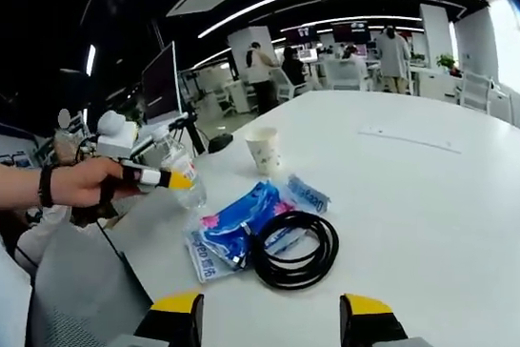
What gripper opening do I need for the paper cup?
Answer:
5.4 cm.
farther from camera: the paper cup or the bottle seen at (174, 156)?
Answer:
The paper cup.
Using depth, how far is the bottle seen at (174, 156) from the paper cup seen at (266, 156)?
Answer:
17.1 cm.
